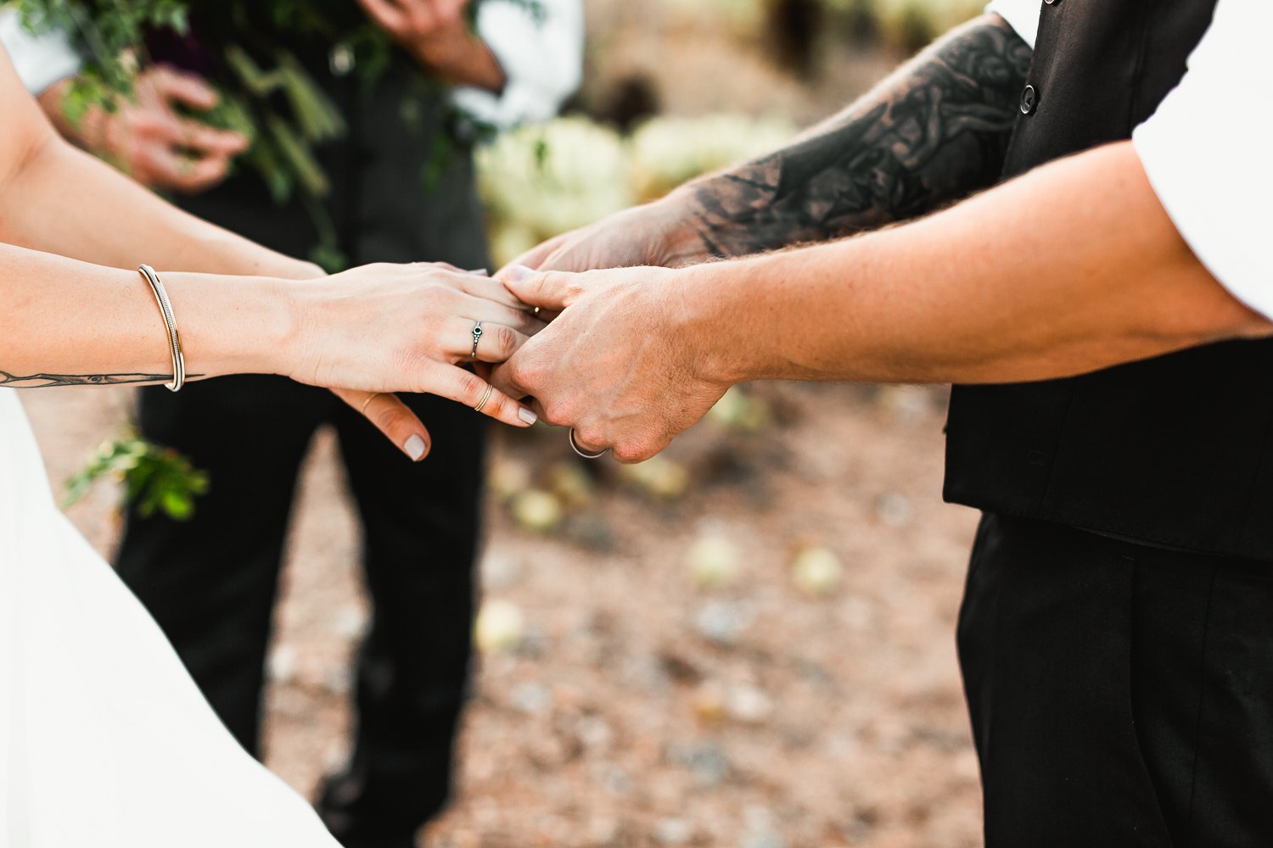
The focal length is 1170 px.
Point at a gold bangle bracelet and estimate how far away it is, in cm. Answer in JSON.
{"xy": [170, 327], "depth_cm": 62.0}
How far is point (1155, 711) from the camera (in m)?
0.595
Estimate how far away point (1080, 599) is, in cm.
61.4
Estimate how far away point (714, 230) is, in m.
0.788
